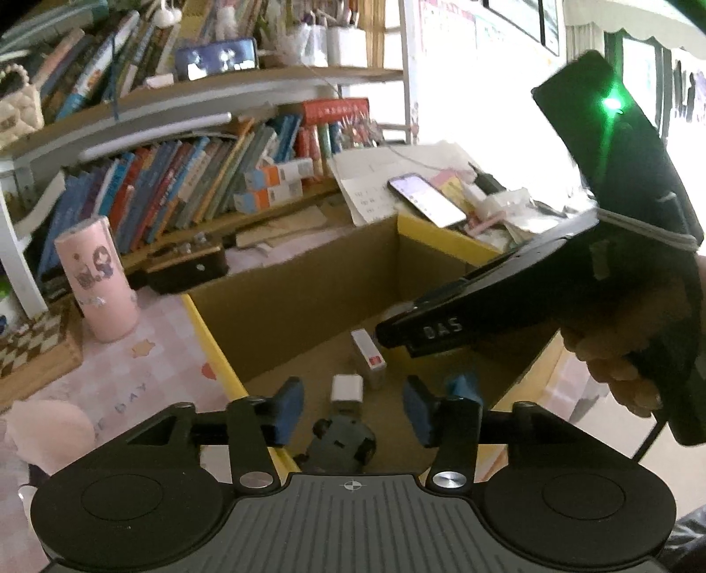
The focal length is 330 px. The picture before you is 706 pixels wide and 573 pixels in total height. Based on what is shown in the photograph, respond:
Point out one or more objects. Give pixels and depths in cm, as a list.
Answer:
- adapter [347, 388]: 27.3 cm
- desk [145, 383]: 31.3 cm

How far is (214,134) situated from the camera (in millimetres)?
554

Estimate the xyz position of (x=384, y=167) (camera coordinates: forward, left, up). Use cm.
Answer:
(62.7, -6.1, 27.7)

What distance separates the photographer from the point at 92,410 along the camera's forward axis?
0.275 meters

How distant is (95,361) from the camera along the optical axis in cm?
34.0

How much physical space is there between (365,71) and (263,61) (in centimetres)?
25.5

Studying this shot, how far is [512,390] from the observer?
0.147 metres

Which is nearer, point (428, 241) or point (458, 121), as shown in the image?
point (428, 241)

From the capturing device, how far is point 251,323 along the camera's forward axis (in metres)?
0.289

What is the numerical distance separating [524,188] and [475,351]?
0.457 meters

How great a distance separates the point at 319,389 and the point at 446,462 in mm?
253

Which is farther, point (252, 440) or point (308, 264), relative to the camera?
point (308, 264)

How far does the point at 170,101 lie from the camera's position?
464 mm

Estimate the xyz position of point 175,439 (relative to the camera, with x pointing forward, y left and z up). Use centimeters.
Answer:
(7.2, 4.7, -3.5)

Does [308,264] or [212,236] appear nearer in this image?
[308,264]

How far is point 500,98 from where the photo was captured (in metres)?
1.542

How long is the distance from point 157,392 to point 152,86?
19.16 inches

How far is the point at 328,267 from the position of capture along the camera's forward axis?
1.041 ft
